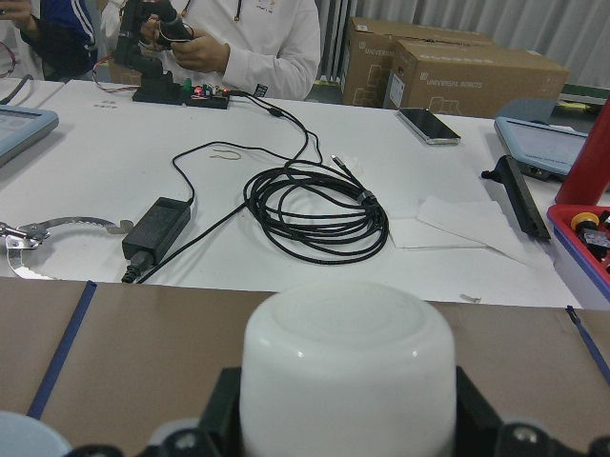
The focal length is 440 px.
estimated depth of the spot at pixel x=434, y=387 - 4.1 inches
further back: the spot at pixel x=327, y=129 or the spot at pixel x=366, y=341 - the spot at pixel x=327, y=129
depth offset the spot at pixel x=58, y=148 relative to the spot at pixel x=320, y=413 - 25.4 inches
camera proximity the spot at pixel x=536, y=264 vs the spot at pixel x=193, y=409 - the spot at pixel x=193, y=409
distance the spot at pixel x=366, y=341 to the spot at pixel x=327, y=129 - 33.0 inches
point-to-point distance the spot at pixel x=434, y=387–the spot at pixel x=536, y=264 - 23.7 inches
